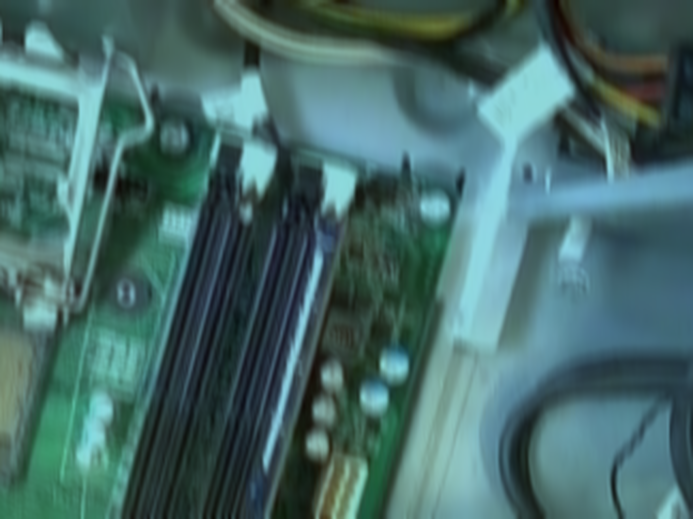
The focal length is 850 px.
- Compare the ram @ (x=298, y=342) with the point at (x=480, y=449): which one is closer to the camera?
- the ram @ (x=298, y=342)
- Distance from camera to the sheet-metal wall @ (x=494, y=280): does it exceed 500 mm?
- no
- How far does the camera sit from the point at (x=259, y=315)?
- 221 mm
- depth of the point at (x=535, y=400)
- 248 mm
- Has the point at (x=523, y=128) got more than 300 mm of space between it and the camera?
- no
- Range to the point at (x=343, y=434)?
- 229 mm
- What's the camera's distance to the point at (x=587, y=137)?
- 237 mm
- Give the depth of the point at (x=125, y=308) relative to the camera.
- 220 mm
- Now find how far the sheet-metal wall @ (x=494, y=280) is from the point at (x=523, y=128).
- 47 mm
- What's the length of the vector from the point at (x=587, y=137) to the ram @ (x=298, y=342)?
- 96 mm
